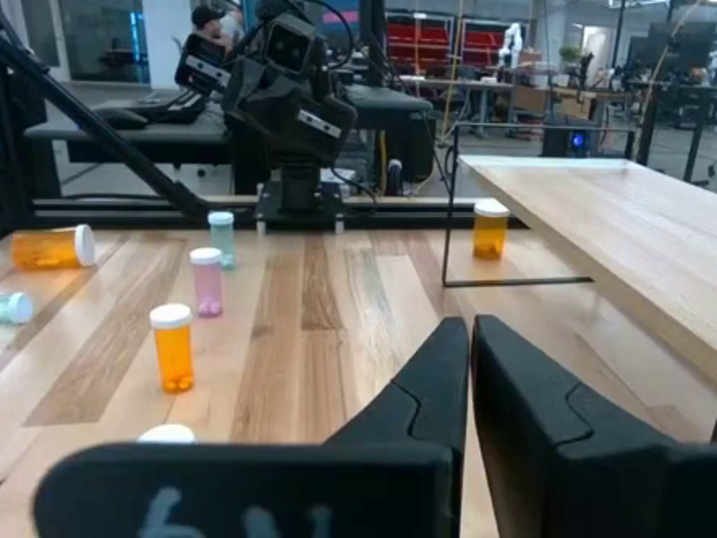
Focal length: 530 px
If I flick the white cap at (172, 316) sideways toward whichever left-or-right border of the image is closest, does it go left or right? Left
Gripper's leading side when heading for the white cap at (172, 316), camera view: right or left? Left
